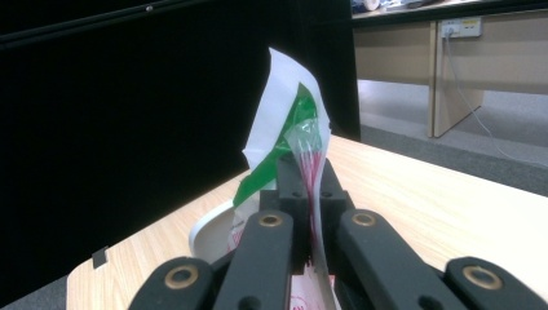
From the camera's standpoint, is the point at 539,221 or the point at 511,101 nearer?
the point at 539,221

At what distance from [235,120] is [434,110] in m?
1.158

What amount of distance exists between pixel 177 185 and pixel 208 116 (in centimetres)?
33.3

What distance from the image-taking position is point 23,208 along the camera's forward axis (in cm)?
104.1

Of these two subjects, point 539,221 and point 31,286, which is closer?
point 539,221

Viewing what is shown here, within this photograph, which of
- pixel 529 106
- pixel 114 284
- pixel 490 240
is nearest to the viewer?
pixel 490 240

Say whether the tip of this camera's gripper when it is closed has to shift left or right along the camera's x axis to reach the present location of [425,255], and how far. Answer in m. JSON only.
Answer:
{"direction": "right", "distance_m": 0.181}

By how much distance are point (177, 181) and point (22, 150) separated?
0.545 metres

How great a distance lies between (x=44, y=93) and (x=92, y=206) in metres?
0.453

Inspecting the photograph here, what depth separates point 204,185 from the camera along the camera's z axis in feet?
4.257

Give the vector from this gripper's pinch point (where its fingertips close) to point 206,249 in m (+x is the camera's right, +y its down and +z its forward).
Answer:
(-0.064, 0.071, 0.116)

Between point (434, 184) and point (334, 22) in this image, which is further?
point (334, 22)

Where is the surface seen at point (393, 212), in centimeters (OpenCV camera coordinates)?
(18.1, 8.7, 42.2)

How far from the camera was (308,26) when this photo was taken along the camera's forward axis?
1255mm

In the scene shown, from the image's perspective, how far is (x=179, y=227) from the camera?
516mm

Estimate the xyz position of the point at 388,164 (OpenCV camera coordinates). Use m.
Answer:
(0.217, 0.018, 0.529)

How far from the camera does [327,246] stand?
81mm

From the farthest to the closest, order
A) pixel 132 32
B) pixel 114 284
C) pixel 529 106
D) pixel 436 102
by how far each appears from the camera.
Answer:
pixel 529 106 → pixel 436 102 → pixel 132 32 → pixel 114 284

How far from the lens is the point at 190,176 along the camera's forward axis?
1.256 meters

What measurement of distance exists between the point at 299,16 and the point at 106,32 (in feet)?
2.520

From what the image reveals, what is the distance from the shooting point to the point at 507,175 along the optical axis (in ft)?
4.221

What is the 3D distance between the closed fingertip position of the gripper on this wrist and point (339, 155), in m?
0.503

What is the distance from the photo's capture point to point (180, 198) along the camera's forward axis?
1265 mm

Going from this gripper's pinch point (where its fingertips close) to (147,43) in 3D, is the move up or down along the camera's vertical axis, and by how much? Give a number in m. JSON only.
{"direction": "up", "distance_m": 0.428}

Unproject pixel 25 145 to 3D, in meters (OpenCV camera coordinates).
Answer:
(-0.877, -0.034, 0.985)

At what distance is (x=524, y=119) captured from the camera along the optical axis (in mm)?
1627

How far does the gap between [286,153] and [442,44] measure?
1668mm
